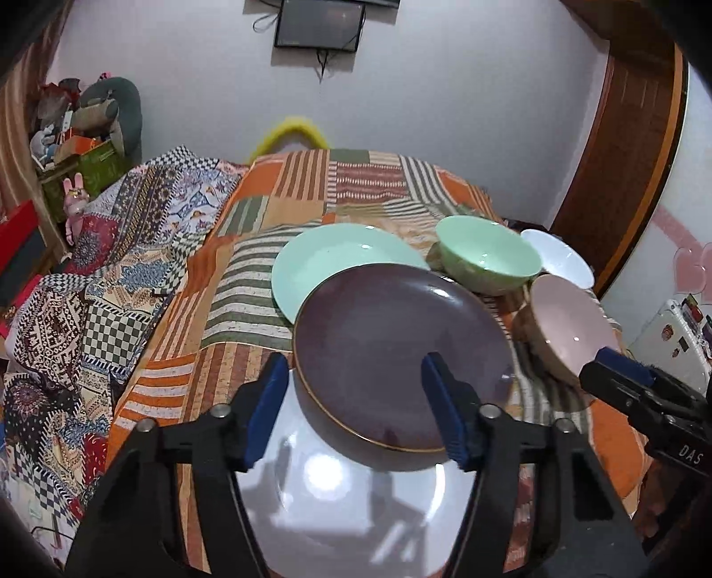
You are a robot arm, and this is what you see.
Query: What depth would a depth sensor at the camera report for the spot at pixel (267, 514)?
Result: 13.1cm
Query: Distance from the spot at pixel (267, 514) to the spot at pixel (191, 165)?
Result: 86.6cm
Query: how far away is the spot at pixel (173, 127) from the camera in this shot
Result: 103.9cm
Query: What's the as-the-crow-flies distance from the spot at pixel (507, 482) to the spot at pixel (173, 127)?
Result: 169.6cm
